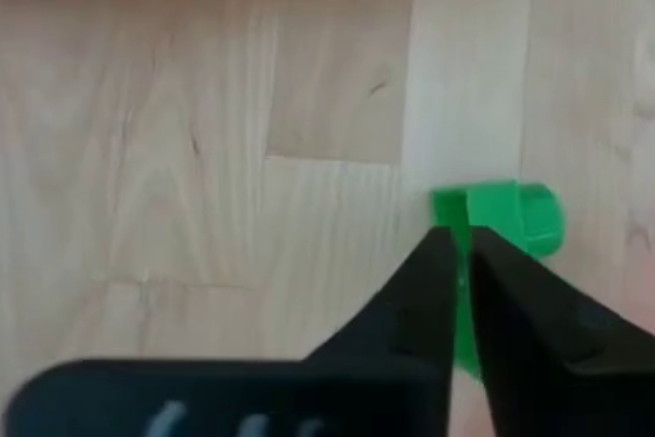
How far should the hand move laterally to line up with the green block at pixel (511, 207)? -> Right 22 mm
How far forward until the jaws are level with the green block at pixel (511, 207)? -> Roughly 58 mm
